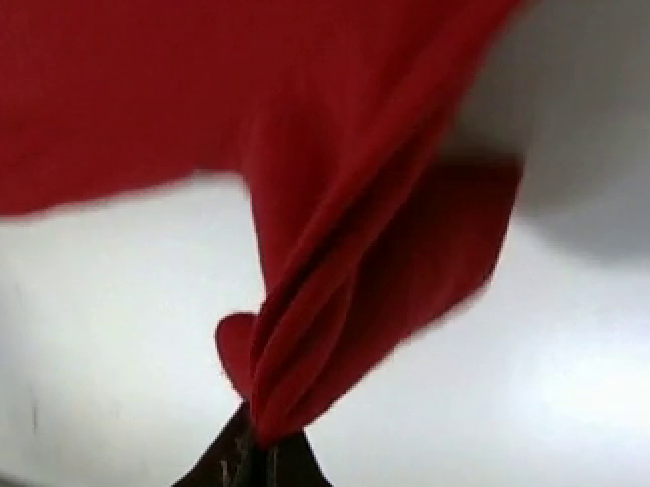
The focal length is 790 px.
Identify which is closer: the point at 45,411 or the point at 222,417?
the point at 222,417

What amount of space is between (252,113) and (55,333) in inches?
11.27

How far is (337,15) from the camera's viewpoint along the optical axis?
269 millimetres

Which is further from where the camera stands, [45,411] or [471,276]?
[45,411]

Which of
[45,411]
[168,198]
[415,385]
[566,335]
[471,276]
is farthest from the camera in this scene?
[45,411]

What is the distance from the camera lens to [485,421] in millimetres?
298

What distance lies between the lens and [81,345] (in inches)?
19.76

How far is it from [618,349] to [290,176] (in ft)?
0.399

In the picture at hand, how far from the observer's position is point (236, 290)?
1.244ft

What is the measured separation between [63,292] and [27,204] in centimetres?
6.9

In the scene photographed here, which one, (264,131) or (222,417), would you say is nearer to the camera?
(264,131)

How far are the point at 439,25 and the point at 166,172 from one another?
17.0 cm

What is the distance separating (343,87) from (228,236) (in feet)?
0.420

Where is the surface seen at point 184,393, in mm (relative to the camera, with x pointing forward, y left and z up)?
(435, 79, -84)

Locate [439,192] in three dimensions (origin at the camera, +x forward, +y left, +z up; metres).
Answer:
(0.249, -0.035, 0.016)

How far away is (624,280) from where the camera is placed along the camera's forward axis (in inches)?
9.79

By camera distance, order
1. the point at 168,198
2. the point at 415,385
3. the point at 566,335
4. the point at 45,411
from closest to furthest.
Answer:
1. the point at 566,335
2. the point at 415,385
3. the point at 168,198
4. the point at 45,411

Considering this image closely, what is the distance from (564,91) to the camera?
247mm

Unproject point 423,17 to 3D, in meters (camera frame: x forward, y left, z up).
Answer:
(0.244, -0.029, 0.067)

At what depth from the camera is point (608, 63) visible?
0.236 meters

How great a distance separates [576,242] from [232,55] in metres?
0.147

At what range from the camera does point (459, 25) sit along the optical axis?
23.8cm

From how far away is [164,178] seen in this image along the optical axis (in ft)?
1.236
